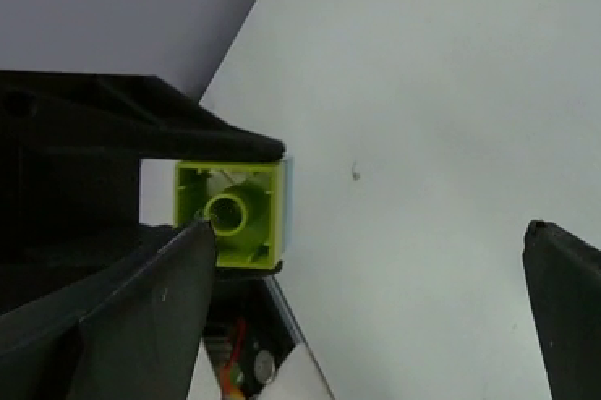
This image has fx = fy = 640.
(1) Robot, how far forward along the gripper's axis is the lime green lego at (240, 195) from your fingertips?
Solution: 3.5cm
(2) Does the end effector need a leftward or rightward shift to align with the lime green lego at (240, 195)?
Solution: Left
